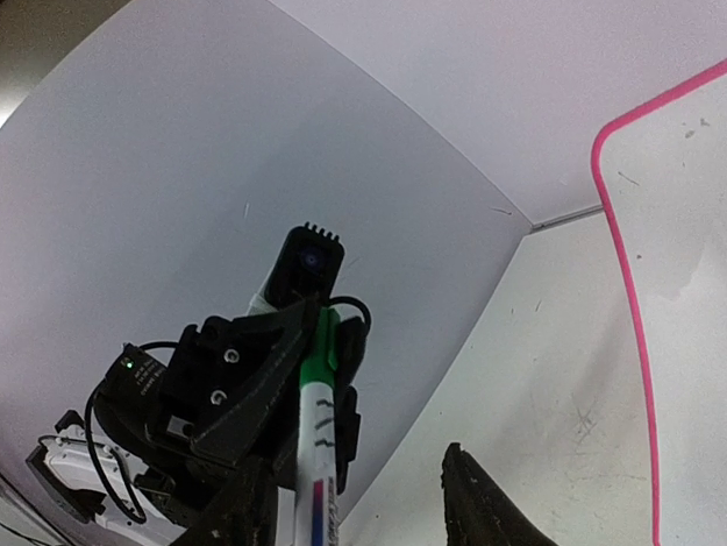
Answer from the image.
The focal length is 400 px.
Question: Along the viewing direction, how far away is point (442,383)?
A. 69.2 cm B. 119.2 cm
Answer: A. 69.2 cm

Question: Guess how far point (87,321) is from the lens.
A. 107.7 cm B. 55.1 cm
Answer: B. 55.1 cm

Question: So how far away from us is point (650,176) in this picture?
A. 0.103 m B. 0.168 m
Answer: B. 0.168 m

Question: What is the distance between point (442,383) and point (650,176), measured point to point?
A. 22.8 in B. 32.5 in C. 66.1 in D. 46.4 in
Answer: A. 22.8 in

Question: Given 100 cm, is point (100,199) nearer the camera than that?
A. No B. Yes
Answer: B. Yes

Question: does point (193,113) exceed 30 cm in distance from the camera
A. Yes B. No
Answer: A. Yes

